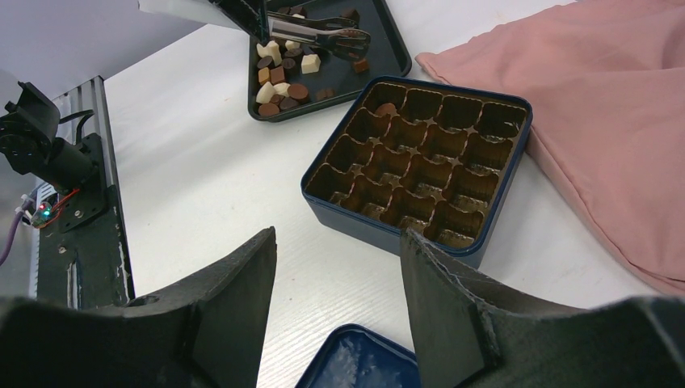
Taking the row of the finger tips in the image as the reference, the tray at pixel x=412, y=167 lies above it.
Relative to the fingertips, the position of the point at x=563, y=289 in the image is lower.
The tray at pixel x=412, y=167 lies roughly 22.3 centimeters from the fingertips.
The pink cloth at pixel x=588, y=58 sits 39.1 centimeters from the gripper's fingertips.
